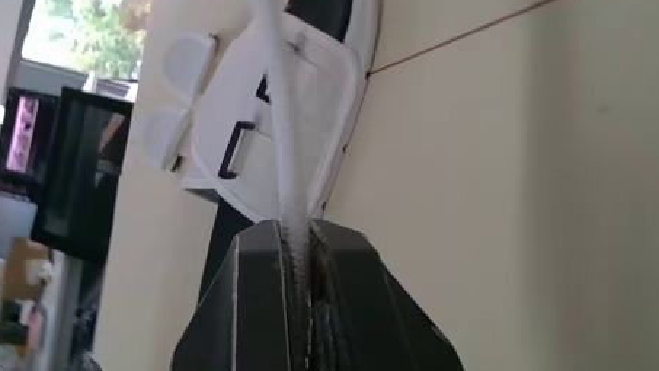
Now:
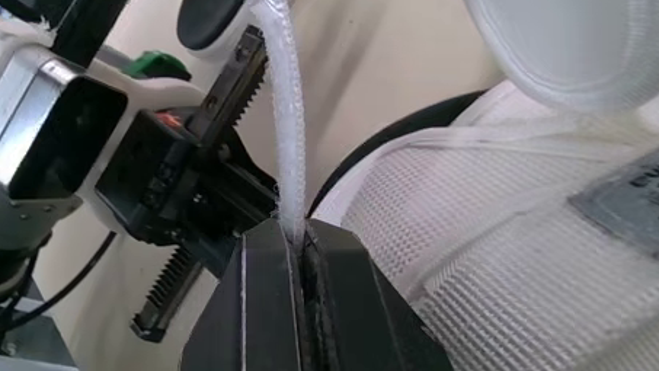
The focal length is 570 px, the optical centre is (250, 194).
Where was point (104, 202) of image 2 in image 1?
out of view
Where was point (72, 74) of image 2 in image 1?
out of view
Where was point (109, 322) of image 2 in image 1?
out of view
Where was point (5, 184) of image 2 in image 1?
out of view
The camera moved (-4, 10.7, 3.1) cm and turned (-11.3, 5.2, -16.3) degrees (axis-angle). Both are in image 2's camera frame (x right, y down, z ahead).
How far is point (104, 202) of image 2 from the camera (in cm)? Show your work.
In image 1: out of view, so can't triangulate
Depth ~ 19.9 cm
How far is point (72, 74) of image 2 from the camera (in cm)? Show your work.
In image 1: out of view, so can't triangulate
Depth ~ 16.0 cm
